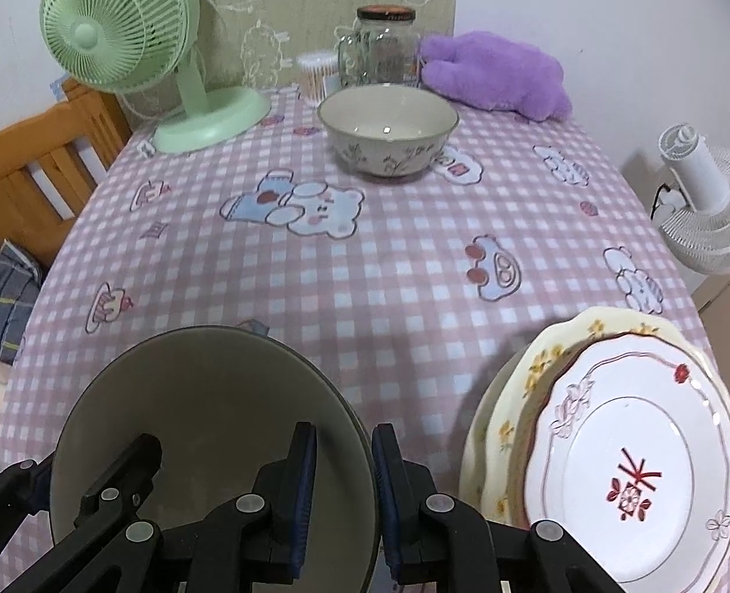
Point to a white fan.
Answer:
[712,219]

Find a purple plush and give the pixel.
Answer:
(496, 73)

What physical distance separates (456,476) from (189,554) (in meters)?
0.171

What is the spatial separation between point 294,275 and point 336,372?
88mm

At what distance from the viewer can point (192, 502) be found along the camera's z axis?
0.127 m

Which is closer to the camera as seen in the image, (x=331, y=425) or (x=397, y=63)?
(x=331, y=425)

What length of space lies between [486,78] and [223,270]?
42.0 centimetres

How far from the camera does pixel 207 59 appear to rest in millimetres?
442

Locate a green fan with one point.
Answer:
(129,44)

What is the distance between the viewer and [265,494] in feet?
0.259

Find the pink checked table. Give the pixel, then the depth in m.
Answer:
[403,295], 0.264 m

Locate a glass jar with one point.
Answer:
[383, 44]

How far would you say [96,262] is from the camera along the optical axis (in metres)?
0.295

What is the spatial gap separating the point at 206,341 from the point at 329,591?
10.3cm

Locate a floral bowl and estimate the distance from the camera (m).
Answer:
(388, 131), 0.345 m

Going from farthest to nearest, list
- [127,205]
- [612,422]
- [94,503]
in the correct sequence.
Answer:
[127,205], [612,422], [94,503]

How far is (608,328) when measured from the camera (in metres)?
0.191

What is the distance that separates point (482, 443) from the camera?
0.168 metres

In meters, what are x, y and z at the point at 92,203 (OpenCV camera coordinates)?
(-0.344, -0.134, 0.355)

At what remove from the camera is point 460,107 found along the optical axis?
1.473 ft

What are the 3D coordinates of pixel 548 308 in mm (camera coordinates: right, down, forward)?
(145, 6, 258)

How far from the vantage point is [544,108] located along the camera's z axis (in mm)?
422

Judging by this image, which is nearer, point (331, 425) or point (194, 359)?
point (331, 425)
